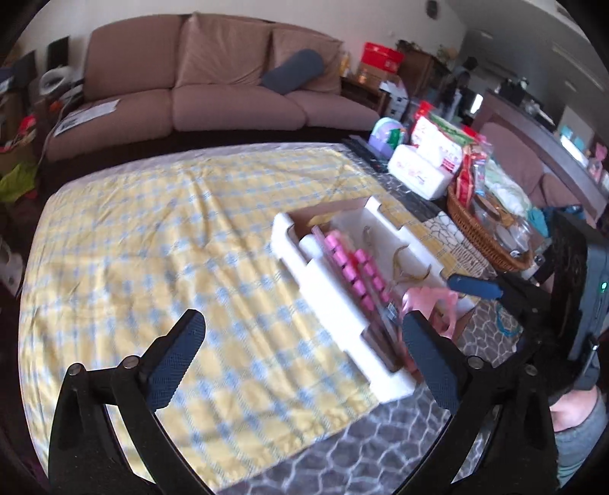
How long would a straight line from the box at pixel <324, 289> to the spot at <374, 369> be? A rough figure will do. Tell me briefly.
Around 10 cm.
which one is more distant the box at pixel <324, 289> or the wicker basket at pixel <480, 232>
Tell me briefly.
The wicker basket is further away.
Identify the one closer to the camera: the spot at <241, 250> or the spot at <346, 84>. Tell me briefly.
It looks like the spot at <241, 250> is nearer.
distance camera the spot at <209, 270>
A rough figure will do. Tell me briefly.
About 27 cm from the camera.
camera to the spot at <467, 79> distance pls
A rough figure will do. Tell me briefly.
It's 192 cm away.
